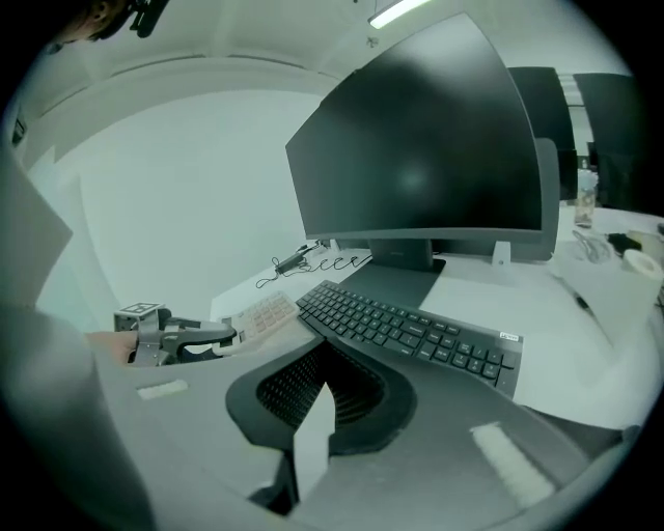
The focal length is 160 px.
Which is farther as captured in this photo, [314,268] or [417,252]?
[314,268]

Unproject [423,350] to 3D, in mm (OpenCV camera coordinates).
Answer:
(114, 108, 165)

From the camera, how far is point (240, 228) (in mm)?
884

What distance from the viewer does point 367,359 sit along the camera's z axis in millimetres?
74

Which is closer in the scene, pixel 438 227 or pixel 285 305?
pixel 438 227

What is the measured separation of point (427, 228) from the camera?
0.675 feet

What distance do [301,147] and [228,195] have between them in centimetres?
70.5

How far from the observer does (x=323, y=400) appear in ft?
0.524

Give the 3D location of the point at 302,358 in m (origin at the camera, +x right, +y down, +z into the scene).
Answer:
(-0.017, 0.053, 0.080)

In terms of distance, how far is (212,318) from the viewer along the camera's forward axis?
467mm

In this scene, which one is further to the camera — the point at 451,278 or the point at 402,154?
the point at 451,278

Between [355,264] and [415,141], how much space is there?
371 mm

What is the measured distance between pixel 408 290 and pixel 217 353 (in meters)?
0.348

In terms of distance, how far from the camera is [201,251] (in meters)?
0.801

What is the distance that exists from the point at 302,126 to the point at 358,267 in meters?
0.425

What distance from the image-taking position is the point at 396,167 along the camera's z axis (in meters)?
0.206

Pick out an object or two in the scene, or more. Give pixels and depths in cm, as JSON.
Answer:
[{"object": "calculator", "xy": [259, 308], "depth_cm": 27.6}, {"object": "keyboard", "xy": [415, 326], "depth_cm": 20.1}]

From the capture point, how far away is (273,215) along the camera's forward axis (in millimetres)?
961
